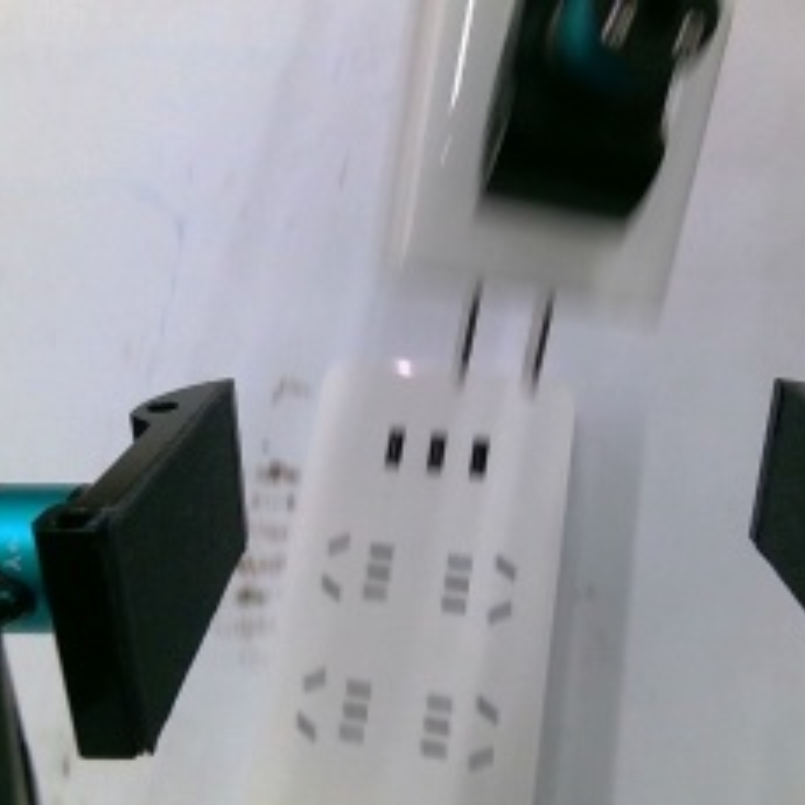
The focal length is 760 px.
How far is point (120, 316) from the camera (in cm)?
31.3
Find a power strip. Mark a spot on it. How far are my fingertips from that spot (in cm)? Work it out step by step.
Where the fingertips would meet: pixel (502, 433), depth ≈ 11.2 cm
Power strip: pixel (393, 757), depth ≈ 22.4 cm
Forward = object depth - fingertip depth = 22.4 - 11.2 = 11.2 cm
Right of the fingertips ≈ -2.2 cm
Down from the fingertips ≈ 9.8 cm
Distance = sqrt(forward^2 + right^2 + down^2) = sqrt(11.2^2 + (-2.2)^2 + 9.8^2) = 15.0 cm
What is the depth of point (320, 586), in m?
0.24
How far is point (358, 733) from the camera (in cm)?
22.7
